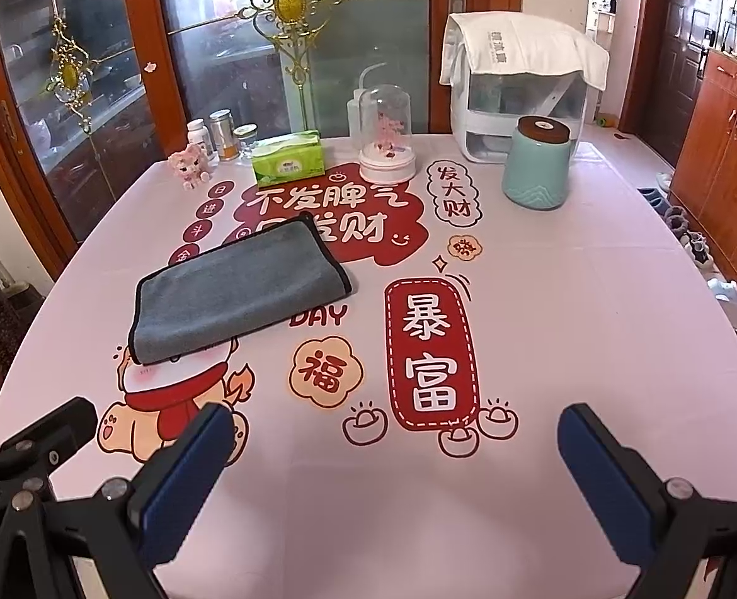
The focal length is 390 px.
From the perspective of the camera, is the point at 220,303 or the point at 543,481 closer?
the point at 543,481

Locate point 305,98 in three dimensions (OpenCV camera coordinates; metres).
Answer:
(-0.156, -0.471, 0.815)

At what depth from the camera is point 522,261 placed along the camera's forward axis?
51.3 centimetres

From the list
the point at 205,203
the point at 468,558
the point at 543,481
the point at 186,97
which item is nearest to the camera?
the point at 468,558

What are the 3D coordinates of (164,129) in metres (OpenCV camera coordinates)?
(-0.528, -0.426, 0.814)

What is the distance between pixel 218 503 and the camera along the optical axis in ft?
1.040

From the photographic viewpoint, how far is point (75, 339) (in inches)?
18.53

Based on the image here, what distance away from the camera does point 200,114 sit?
82.2cm

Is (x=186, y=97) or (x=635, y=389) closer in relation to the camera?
(x=635, y=389)

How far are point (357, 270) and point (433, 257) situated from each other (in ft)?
0.349

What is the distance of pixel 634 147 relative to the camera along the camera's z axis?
2391mm

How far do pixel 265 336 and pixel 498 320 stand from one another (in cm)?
28.1

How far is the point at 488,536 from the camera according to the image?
281 mm

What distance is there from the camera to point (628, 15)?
1.946 meters

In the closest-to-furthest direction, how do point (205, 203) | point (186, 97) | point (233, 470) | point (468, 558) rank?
point (468, 558), point (233, 470), point (205, 203), point (186, 97)

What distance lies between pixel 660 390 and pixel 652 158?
294.6cm

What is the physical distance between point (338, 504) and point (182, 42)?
3.133ft

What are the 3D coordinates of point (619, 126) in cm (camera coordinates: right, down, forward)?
(217.2, -151.7, 260.1)

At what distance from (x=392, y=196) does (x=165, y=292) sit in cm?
40.0

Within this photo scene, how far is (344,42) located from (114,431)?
0.832 meters

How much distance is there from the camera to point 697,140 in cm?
141.9

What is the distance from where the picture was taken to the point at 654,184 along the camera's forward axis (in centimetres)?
198.6
